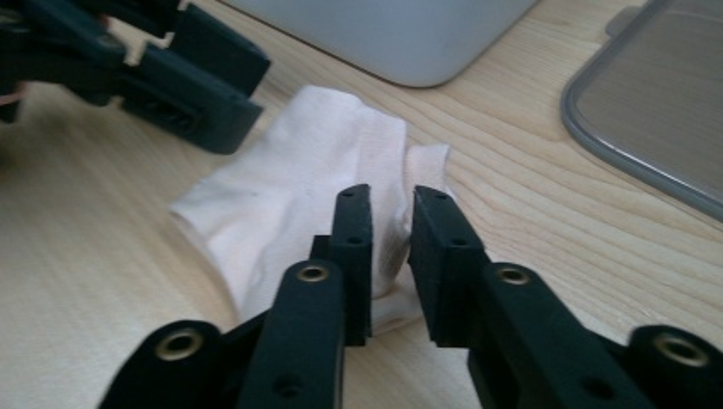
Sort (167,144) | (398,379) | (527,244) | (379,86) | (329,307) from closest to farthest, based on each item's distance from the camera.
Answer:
1. (329,307)
2. (398,379)
3. (527,244)
4. (167,144)
5. (379,86)

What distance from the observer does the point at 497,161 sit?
17.1 cm

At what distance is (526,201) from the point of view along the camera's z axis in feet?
0.516

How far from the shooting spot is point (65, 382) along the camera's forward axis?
0.389 ft

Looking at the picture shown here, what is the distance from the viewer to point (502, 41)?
0.224 meters

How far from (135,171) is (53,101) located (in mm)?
77

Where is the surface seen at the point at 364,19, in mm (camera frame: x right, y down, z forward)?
(2, -90, 180)

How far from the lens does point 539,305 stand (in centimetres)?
5.9

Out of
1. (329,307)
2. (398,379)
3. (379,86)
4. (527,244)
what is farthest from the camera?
(379,86)

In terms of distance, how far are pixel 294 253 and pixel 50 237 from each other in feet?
0.382

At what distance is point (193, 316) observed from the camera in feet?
0.429

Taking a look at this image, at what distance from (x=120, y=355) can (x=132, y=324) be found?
1.0cm

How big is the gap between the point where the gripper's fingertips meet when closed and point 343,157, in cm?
2.9

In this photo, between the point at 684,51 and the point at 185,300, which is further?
the point at 684,51

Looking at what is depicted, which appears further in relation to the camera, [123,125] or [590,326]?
[123,125]

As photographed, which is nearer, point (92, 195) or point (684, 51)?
point (92, 195)

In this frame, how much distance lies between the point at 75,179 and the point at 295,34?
5.51 inches

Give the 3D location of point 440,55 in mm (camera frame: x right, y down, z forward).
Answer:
(39, -72, 179)

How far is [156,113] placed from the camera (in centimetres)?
11.8

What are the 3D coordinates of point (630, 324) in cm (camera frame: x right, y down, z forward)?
(9.3, 4.2, 12.8)

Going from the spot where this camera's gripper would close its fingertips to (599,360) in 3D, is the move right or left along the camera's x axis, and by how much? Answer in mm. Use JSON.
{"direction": "right", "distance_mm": 23}

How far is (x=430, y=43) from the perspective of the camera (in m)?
0.172

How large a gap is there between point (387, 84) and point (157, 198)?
5.03 inches

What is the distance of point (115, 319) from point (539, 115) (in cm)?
20.6

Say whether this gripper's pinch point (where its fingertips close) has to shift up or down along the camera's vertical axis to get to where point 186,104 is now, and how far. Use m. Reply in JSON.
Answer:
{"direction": "up", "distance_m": 0.038}

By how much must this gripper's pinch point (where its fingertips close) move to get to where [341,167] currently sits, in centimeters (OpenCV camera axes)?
(-1.5, -1.8, 0.9)

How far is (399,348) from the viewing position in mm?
124
